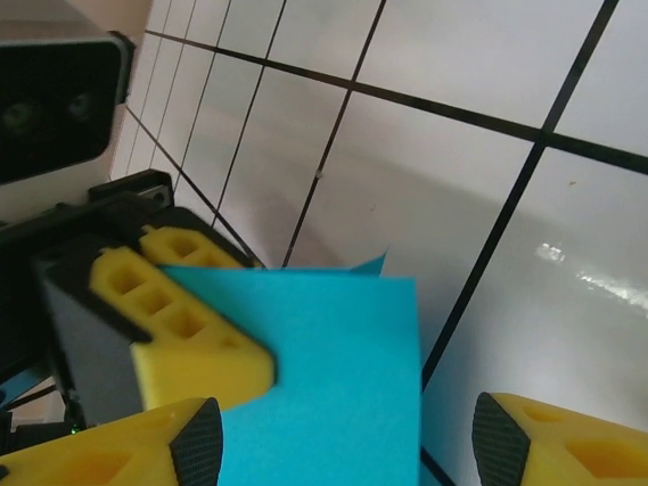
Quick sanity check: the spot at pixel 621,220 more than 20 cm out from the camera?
no
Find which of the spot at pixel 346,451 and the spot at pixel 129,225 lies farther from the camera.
the spot at pixel 129,225
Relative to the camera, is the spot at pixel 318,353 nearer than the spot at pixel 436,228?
yes
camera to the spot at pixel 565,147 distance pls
around 11.6 cm
